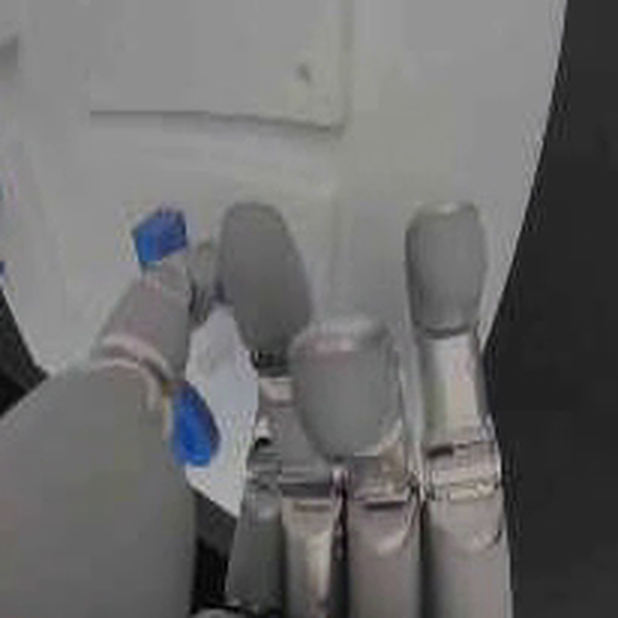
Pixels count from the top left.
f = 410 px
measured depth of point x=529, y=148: 4 inches
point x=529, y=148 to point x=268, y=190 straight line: 3 inches
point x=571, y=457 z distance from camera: 5 inches
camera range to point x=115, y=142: 6 inches
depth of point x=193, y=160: 5 inches
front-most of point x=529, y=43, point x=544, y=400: point x=529, y=43
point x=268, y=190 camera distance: 5 inches
